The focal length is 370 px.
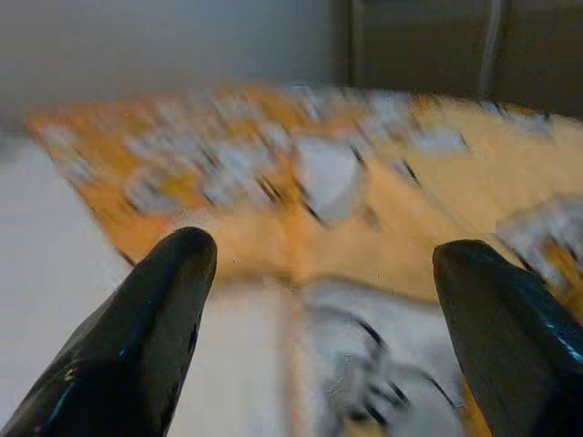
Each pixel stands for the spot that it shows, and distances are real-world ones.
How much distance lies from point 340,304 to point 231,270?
4.85 inches

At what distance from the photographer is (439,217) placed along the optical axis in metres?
0.36

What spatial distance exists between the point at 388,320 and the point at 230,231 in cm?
18.1

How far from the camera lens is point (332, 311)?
0.31 metres

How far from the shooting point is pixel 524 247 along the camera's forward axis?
16.57 inches

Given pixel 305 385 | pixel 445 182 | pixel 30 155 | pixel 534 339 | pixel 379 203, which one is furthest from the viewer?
pixel 30 155

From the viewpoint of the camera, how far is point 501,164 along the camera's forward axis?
1.801 ft

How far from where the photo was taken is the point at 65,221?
0.56 m

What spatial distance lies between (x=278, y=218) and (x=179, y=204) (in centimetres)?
20.1

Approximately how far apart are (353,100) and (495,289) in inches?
34.46

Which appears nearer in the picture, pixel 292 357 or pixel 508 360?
pixel 508 360

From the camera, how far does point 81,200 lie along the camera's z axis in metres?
0.61

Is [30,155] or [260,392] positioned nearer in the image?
[260,392]

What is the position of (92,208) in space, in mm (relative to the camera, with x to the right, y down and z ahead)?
(-314, -19, 578)

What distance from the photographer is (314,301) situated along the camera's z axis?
32.0 cm

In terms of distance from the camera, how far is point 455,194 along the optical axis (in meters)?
0.49

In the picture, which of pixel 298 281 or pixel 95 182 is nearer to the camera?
pixel 298 281

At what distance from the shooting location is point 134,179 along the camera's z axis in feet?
2.10

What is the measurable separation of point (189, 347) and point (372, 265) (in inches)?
11.06

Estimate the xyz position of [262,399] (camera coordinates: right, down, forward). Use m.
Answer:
(-0.025, 0.139, 0.291)

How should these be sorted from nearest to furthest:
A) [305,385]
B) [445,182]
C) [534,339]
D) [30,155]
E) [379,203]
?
[534,339]
[305,385]
[379,203]
[445,182]
[30,155]

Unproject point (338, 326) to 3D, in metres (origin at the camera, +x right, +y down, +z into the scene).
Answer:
(0.036, 0.087, 0.307)

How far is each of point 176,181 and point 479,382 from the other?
1.936 ft
